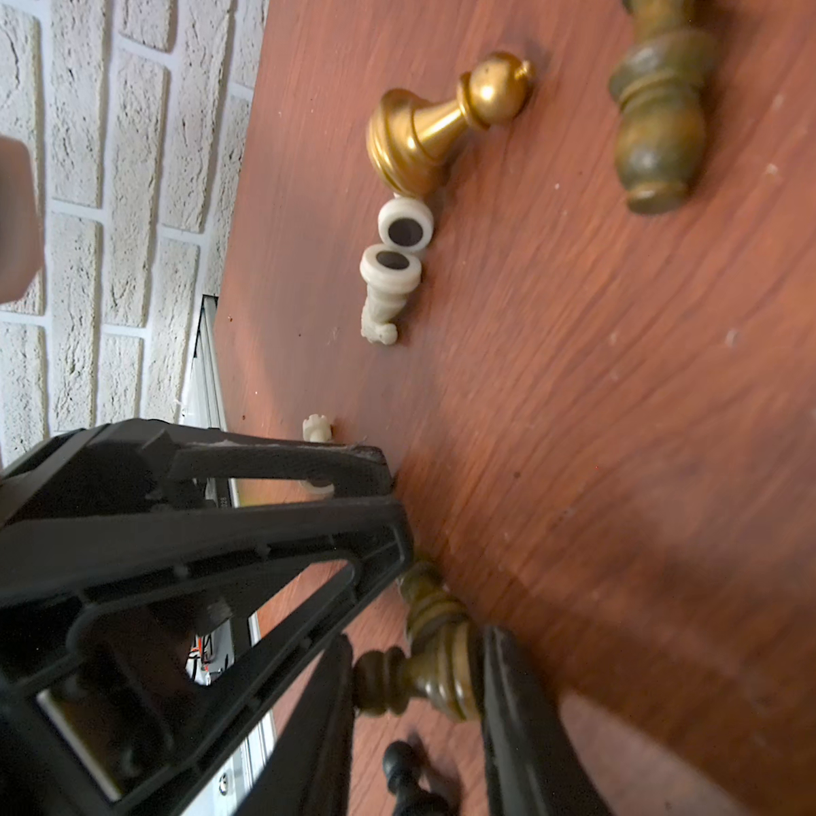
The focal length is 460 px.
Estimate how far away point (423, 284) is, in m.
0.130
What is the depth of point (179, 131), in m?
0.448
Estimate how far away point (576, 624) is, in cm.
8.0
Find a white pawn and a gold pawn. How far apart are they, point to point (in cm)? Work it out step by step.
White pawn: pixel (389, 267), depth ≈ 12.9 cm
Gold pawn: pixel (416, 131), depth ≈ 10.9 cm
Difference in the image plane ≈ 2.6 cm
Depth difference = 12.9 - 10.9 = 2.0 cm
Total distance = √(difference in the image plane² + depth difference²) = √(2.6² + 2.0²) = 3.3 cm
